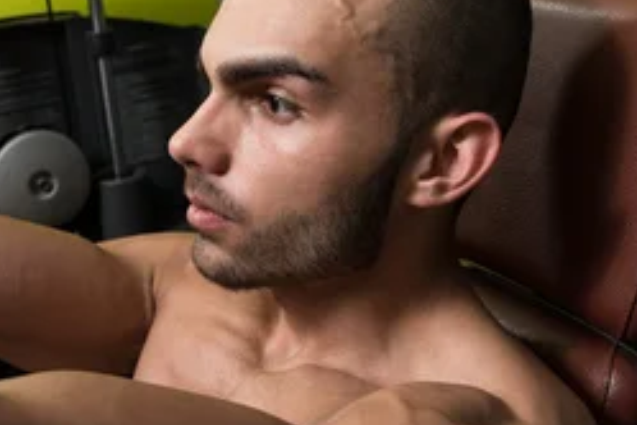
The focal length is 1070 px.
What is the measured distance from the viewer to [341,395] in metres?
0.73

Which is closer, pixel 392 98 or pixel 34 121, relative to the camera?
pixel 392 98

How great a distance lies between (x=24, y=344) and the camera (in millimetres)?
858

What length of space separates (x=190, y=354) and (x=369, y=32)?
0.28 m

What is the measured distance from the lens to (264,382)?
0.76 metres

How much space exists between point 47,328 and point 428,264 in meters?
0.31

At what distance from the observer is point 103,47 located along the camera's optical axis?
121cm

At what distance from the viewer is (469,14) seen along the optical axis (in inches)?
29.9

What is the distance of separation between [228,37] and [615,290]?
322 millimetres

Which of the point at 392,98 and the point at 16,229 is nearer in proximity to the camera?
the point at 392,98

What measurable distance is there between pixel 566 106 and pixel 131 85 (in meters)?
0.60

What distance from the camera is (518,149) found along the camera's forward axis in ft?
2.79

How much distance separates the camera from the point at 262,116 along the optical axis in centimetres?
76

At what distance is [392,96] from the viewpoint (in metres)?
0.74

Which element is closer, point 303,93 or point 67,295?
point 303,93

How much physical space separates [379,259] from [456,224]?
0.38 ft

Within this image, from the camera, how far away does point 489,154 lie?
0.76 meters

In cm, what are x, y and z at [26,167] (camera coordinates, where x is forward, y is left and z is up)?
(118, 33, 5)

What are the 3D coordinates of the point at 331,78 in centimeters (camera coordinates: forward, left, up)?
(72, -1, 9)

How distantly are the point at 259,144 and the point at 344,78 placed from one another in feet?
0.24

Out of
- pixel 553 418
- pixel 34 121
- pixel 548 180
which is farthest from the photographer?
pixel 34 121

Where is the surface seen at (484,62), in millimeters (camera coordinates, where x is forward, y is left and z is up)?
(767, -110, 100)

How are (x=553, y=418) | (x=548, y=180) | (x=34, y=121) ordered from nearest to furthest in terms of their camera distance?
(x=553, y=418) < (x=548, y=180) < (x=34, y=121)
